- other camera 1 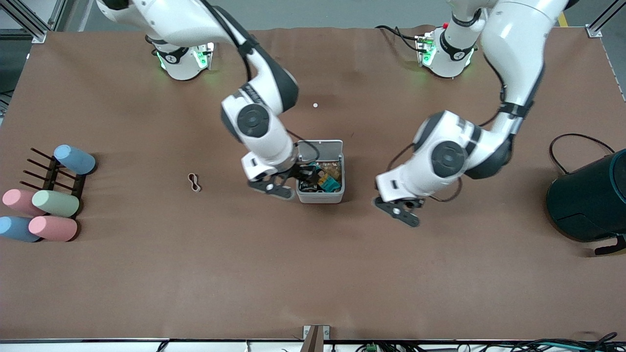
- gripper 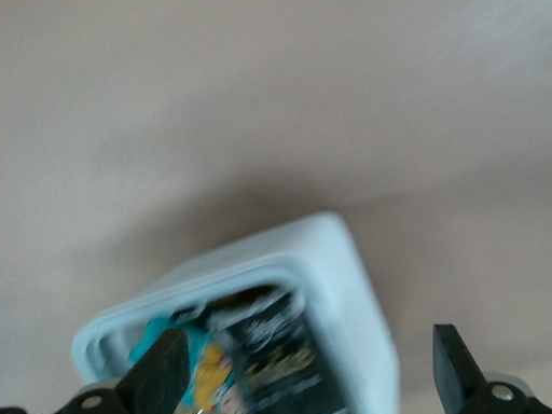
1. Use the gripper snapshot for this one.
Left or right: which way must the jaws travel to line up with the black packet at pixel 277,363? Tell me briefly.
Looks like left.
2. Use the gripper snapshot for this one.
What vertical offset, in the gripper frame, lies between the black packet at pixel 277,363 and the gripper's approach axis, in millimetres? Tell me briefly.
Estimate: 31 mm down.
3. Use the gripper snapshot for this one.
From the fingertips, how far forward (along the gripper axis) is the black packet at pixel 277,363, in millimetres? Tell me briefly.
31 mm in the pointing direction.
